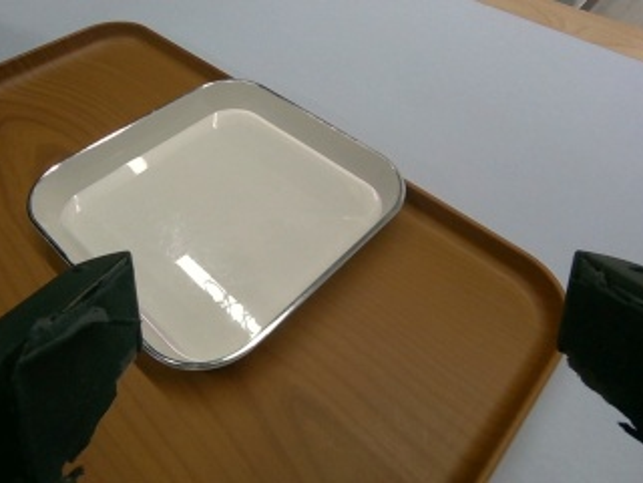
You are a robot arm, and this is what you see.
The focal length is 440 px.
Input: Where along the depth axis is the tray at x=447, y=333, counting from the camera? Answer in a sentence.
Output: Measured from the camera, the tray at x=447, y=333 is 19.6 centimeters away.
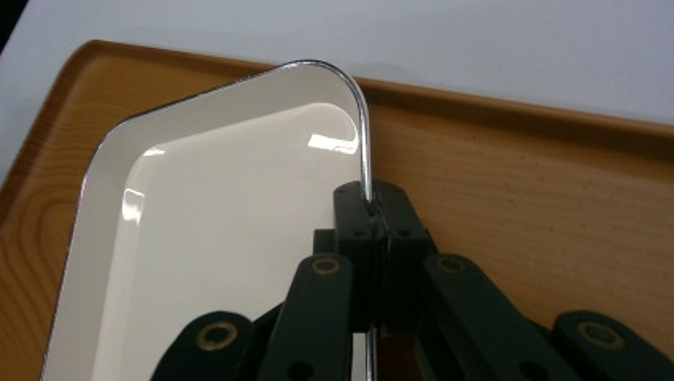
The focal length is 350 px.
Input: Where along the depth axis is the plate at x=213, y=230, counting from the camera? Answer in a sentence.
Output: Measured from the camera, the plate at x=213, y=230 is 14.9 centimeters away.
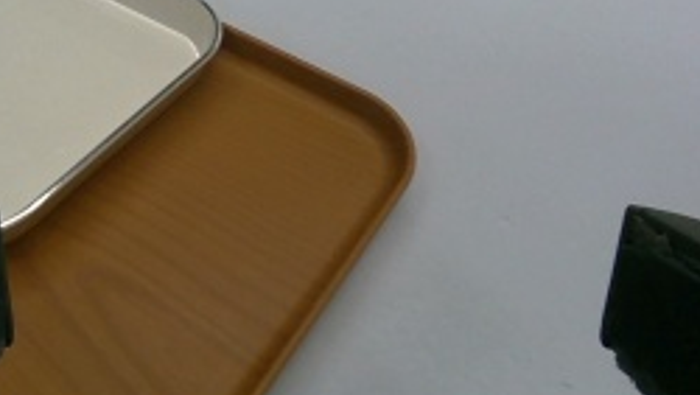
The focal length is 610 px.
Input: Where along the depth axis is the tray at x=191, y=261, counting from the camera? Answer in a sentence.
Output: Measured from the camera, the tray at x=191, y=261 is 20.4 centimeters away.
